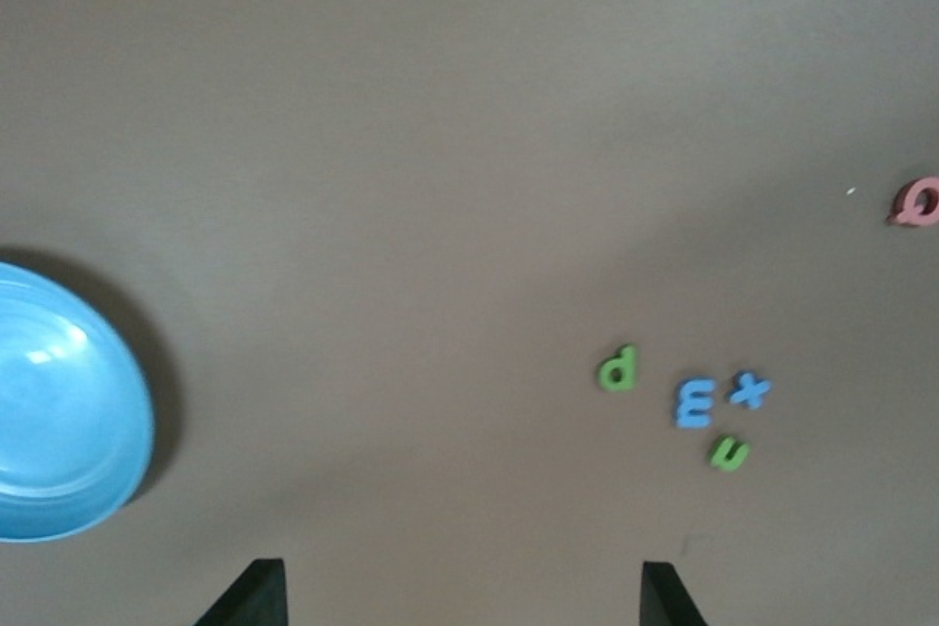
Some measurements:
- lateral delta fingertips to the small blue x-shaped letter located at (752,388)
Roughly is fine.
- My estimate is 20 centimeters right.
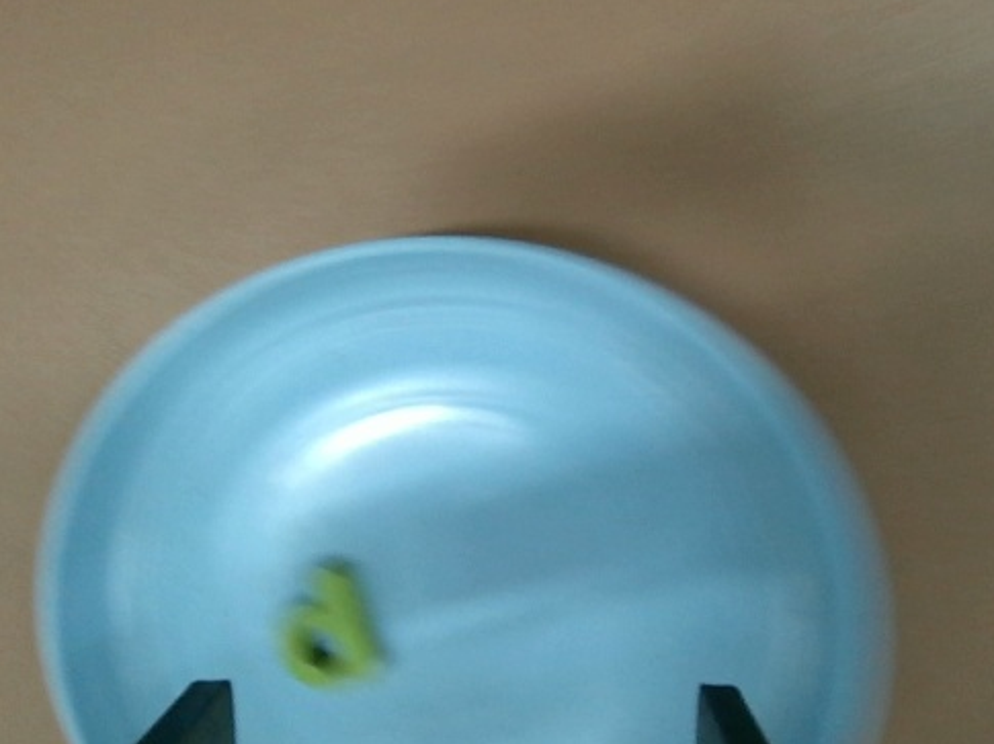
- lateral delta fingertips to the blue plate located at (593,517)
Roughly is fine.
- My estimate is 3 centimeters right.
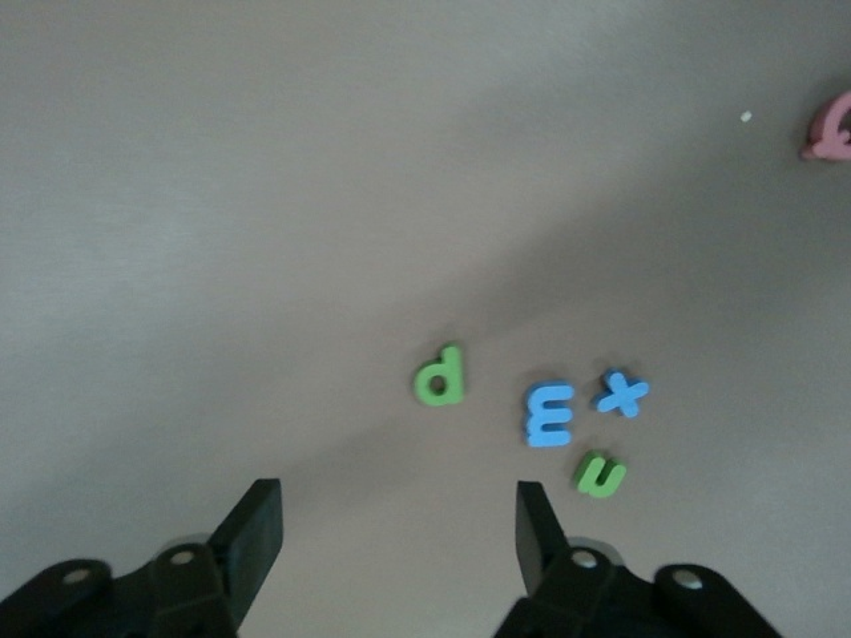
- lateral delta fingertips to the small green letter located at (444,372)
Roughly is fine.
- My estimate is 2 centimeters right.
